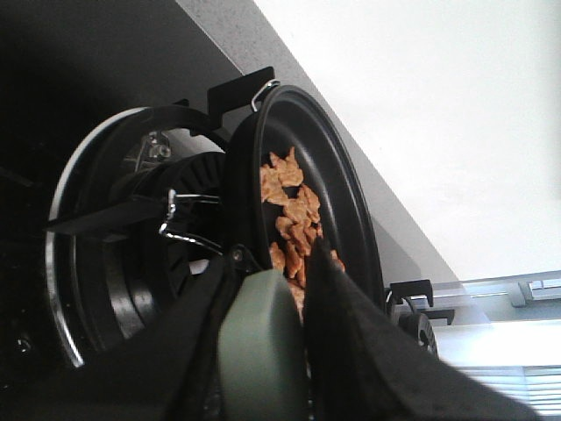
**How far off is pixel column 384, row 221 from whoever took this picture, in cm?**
65.1 cm

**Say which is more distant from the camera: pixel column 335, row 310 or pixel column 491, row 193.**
pixel column 491, row 193

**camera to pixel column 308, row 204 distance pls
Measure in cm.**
26.2 cm

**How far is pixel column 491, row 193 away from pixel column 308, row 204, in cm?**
56.8 cm

